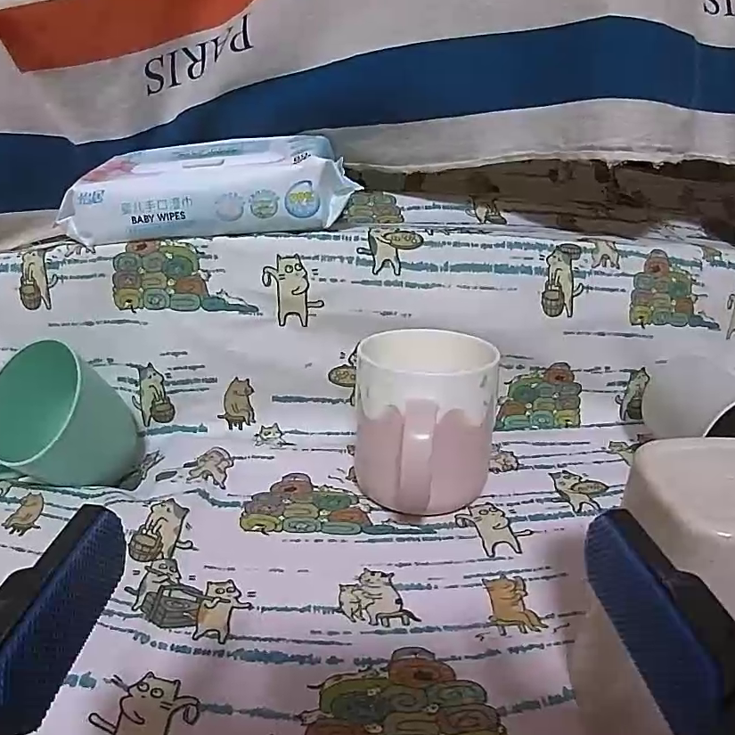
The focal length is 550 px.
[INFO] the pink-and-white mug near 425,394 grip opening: 7.6 centimeters
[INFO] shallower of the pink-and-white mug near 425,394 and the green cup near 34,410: the pink-and-white mug
